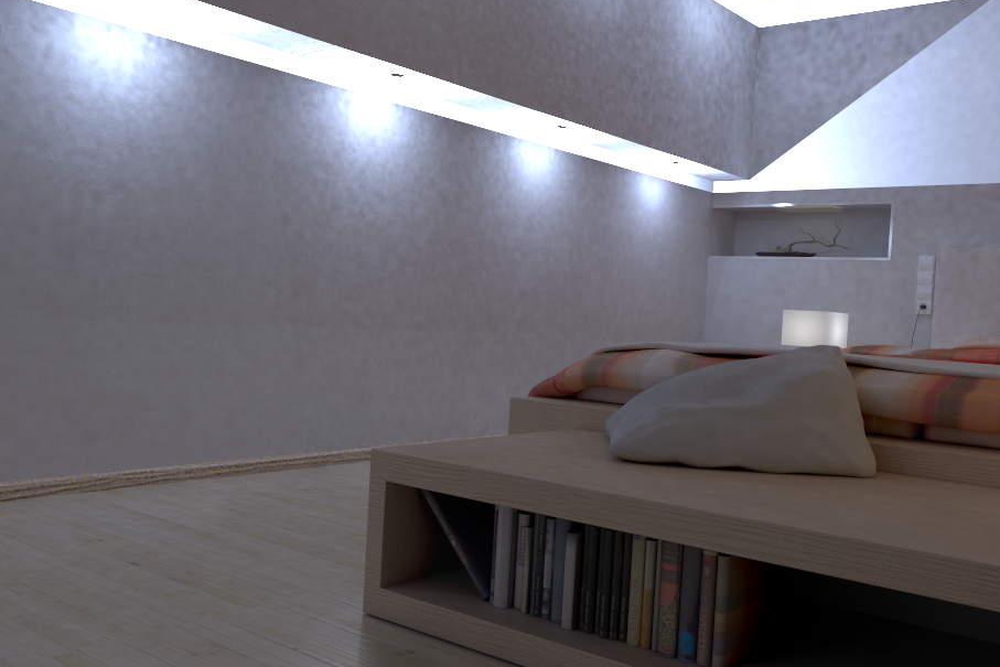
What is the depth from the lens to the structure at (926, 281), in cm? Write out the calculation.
Edge pixels: (926, 255), (923, 314)
True size across the line of sight ≈ 29.0 cm
Size in the image = √((926 - 923)² + (314 - 255)²) = 59 px
Focal length ≈ 980 px
Distance from the camera = focal length × true size / size in the image = 980 × 29.0 / 59 = 481.7 cm
